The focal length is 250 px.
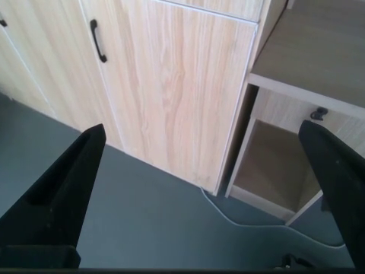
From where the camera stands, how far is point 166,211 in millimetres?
1102

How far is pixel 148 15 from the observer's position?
575mm

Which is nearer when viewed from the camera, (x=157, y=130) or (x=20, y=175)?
(x=157, y=130)

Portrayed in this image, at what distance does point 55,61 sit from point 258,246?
1.08m

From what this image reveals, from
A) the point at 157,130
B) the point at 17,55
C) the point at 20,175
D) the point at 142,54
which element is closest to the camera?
the point at 142,54

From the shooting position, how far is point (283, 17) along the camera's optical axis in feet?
2.34

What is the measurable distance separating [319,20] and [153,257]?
1009mm

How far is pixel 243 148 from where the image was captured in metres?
0.82

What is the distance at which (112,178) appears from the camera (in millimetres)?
1195

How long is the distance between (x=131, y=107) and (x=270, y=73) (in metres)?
0.49

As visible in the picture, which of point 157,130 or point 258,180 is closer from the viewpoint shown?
point 157,130

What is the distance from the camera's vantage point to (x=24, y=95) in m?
1.23

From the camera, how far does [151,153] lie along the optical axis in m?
1.04

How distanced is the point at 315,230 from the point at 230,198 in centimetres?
38.0

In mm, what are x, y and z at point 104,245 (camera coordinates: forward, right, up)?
(1006, -328, -455)

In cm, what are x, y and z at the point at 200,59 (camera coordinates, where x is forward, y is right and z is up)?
(60.0, 4.3, 18.7)

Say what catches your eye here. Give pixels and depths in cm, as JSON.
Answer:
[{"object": "cabinet doors", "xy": [178, 84], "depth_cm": 69.0}]

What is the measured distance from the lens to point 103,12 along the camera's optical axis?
62.4 centimetres
